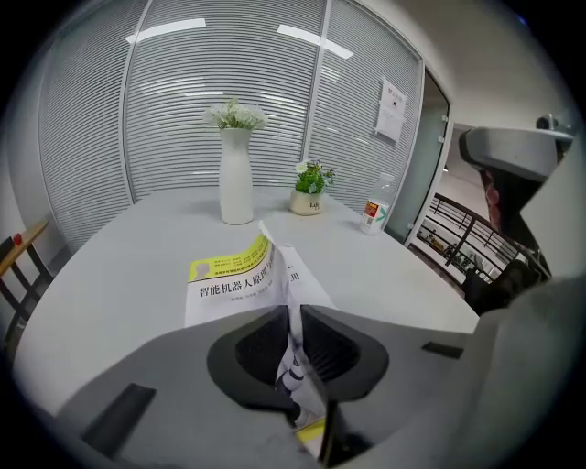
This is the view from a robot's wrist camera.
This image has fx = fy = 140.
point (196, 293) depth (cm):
16.2
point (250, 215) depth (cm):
38.2
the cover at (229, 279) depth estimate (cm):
19.3
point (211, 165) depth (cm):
67.0
